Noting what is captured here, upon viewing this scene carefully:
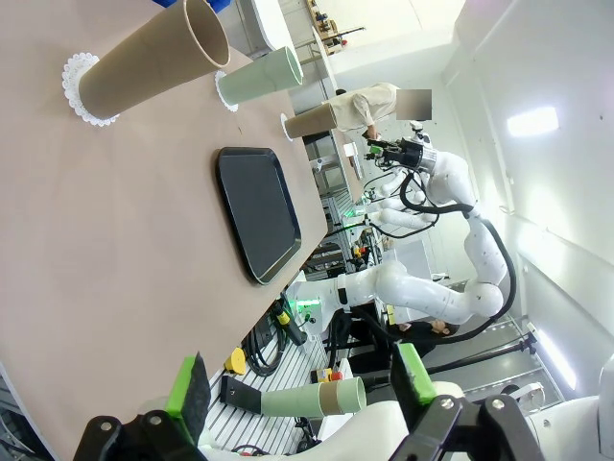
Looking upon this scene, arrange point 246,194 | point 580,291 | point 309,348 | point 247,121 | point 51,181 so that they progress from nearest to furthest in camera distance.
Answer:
point 51,181 → point 246,194 → point 247,121 → point 309,348 → point 580,291

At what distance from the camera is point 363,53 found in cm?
442.0

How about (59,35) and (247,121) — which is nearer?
(59,35)

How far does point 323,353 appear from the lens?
1.26 metres

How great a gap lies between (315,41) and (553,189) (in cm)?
338.7

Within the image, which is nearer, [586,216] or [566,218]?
[586,216]

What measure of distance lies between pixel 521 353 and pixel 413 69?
4.22 meters

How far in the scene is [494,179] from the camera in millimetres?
4515

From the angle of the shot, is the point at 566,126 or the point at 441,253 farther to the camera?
the point at 441,253

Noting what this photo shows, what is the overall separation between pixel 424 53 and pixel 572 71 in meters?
2.48

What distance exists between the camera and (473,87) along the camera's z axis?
14.338 ft

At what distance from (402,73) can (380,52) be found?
493 millimetres

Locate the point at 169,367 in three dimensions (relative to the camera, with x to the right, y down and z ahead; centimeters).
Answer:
(-14.6, 14.4, 35.1)

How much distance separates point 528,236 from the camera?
384.4 cm

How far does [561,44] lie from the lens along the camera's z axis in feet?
7.42

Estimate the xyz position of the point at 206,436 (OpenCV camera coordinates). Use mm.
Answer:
(-169, 357, 541)

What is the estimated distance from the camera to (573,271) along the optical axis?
2.95 m

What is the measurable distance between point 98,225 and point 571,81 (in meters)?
3.71

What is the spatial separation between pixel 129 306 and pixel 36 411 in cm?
15.3

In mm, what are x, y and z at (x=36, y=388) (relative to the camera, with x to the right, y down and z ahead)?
(-200, 114, 192)

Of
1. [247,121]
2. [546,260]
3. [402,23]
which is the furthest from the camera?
[402,23]

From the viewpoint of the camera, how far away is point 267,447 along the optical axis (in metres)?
0.74

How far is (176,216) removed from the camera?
17.53 inches
